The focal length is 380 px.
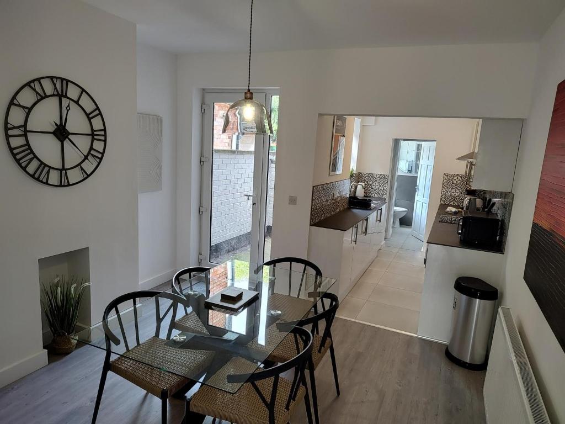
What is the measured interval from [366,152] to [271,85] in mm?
3325

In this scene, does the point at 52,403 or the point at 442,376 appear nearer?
the point at 52,403

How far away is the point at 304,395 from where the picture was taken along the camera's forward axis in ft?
6.84

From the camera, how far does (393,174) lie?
7.02m

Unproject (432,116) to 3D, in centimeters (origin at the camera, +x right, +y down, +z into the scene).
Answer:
(136, -87, 344)

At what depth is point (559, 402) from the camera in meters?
1.56

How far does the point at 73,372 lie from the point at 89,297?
636mm

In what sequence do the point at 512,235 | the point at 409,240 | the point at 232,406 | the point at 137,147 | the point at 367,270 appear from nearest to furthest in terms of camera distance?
the point at 232,406 < the point at 512,235 < the point at 137,147 < the point at 367,270 < the point at 409,240

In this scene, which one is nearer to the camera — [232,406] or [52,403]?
[232,406]

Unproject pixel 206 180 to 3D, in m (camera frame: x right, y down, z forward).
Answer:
(-0.95, -0.39, 4.71)

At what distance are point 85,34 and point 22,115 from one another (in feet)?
2.69

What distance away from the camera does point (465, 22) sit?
2670mm

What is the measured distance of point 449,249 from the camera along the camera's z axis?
136 inches

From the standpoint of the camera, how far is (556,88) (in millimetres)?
2244

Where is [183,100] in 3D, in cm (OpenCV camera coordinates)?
(-117, -132, 447)

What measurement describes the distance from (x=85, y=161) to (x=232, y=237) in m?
2.09

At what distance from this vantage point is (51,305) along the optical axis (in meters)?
3.01

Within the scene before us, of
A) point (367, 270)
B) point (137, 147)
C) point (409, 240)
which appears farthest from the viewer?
point (409, 240)

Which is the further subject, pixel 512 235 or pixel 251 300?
pixel 512 235

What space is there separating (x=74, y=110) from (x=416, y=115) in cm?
285

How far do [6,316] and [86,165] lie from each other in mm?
1217

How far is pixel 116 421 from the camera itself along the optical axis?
2387mm

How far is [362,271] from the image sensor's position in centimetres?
527
